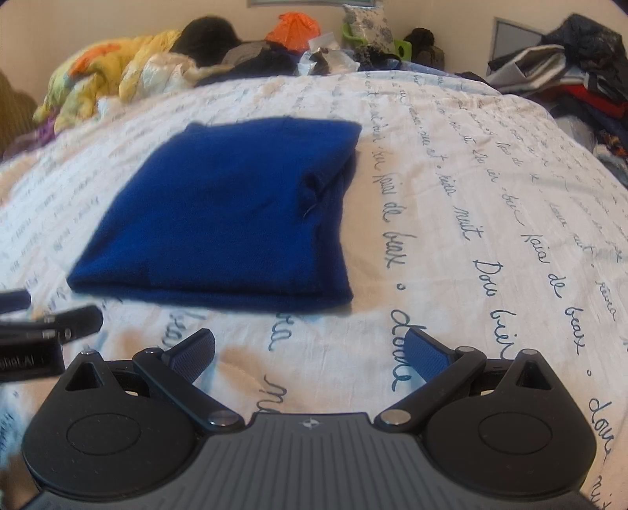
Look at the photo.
Tell me the distance between the camera and the surface at [480, 215]. Answer in centimeters. Tell me briefly.

Approximately 22.7 cm.

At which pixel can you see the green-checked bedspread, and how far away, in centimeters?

I don't see a green-checked bedspread.

Quick one: depth of the bedspread at [491, 196] in centimeters? Tell me briefly.

Estimated at 24.6 cm.

How far away does the surface at [137, 148] sit from the point where this was shot in centimeters? Tell me briefly.

Approximately 37.7 cm.

